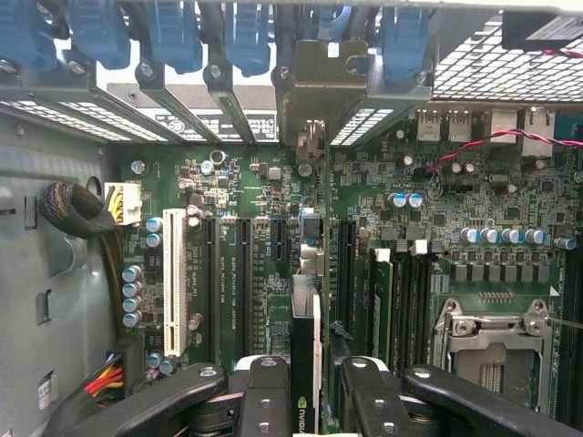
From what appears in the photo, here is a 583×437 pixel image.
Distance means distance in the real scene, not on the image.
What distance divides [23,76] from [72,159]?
0.08 m

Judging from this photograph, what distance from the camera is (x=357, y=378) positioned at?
98 mm

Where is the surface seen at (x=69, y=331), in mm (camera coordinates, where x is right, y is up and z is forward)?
(-111, -55, 178)

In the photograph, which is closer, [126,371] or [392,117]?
[392,117]

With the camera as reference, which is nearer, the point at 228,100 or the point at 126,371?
the point at 228,100

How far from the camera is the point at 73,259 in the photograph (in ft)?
0.57

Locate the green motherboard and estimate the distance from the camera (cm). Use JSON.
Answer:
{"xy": [228, 182], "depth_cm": 21.6}

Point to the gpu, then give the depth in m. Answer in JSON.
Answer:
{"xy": [303, 332], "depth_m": 0.120}

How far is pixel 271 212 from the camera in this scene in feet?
0.71

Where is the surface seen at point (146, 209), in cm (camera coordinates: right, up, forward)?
(-8.7, 0.8, 21.5)

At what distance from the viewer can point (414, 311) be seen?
0.22 metres

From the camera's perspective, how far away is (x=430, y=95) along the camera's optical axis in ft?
0.35

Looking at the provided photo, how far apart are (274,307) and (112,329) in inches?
3.96

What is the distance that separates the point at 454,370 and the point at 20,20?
0.26 meters

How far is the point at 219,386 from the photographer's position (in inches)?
3.68

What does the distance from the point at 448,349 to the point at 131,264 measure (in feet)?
0.66

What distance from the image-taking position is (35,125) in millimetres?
150

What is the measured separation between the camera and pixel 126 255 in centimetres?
21.6

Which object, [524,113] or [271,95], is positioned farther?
[524,113]
